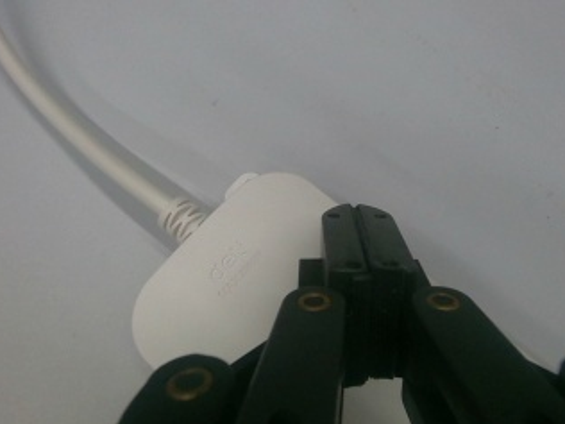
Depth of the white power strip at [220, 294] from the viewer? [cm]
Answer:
11.3 centimeters.
